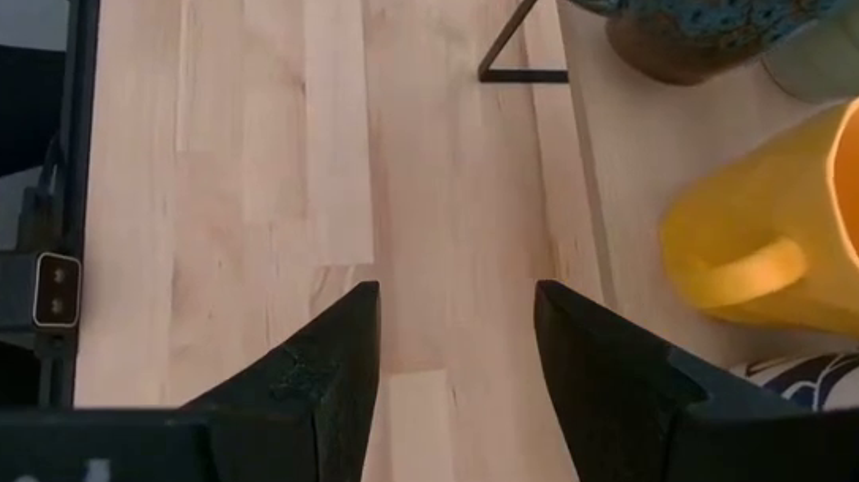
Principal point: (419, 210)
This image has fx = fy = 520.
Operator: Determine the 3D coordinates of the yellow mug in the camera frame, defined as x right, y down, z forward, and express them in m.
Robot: (0.126, 0.008, 0.171)
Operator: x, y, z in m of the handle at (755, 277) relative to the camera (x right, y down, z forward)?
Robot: (0.111, 0.022, 0.168)
